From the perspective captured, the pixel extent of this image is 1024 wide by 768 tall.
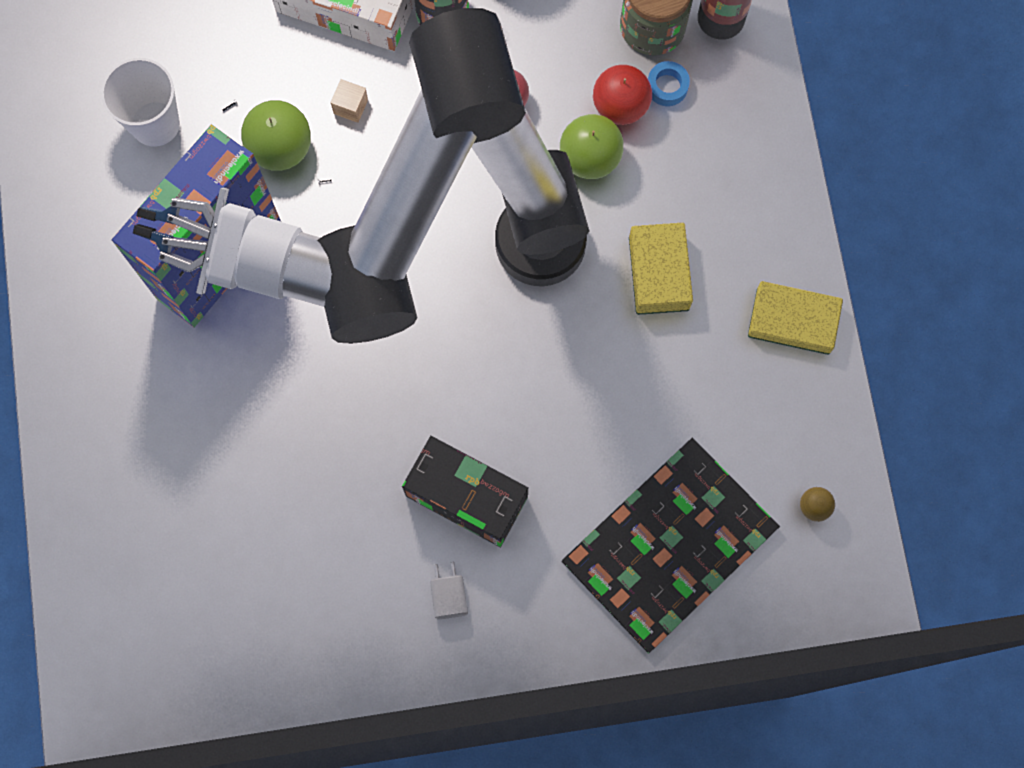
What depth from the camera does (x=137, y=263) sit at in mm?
1648

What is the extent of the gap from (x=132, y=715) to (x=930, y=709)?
1.486m

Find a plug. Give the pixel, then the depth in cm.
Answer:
[448, 595], 172.9 cm

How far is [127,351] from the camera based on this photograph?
5.971 feet

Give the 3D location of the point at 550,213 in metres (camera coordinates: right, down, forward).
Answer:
(0.042, -0.184, 1.664)

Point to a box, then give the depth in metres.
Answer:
(465, 491), 1.709 metres

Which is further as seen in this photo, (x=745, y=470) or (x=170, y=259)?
(x=745, y=470)

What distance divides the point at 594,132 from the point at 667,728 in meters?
1.232

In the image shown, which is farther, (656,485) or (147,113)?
(147,113)

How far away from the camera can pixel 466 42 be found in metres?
1.320

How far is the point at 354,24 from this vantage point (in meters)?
1.877

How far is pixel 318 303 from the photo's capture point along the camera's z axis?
1.456 meters

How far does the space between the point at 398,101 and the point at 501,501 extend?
0.529 m

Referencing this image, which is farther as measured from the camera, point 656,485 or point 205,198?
point 656,485

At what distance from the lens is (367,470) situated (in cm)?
178.7

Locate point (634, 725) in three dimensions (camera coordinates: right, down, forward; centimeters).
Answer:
(21.0, 58.5, 264.5)

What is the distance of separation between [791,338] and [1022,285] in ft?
3.966

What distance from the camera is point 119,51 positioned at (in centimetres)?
191.1

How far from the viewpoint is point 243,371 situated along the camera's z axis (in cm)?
181.5
